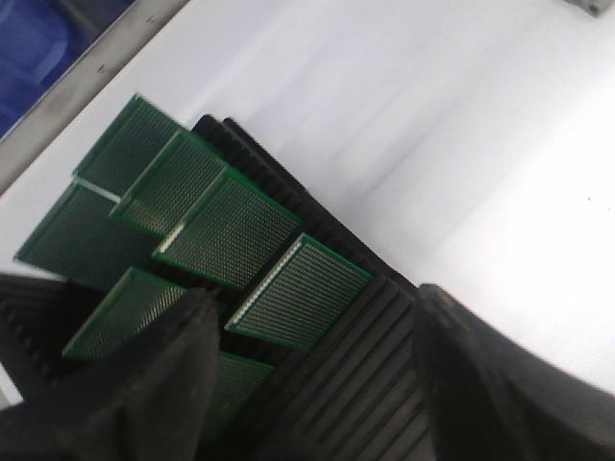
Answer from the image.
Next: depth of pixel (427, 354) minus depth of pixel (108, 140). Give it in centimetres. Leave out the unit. -16.7
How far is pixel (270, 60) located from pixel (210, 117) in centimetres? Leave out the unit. 7.8
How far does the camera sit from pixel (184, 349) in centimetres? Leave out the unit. 9.2
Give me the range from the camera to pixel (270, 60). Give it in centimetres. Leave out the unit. 37.5
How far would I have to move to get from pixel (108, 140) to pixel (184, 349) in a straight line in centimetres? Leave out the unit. 20.9
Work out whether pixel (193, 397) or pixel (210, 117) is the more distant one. pixel (210, 117)
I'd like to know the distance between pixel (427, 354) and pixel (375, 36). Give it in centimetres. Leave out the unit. 30.7
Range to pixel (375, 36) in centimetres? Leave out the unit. 36.1
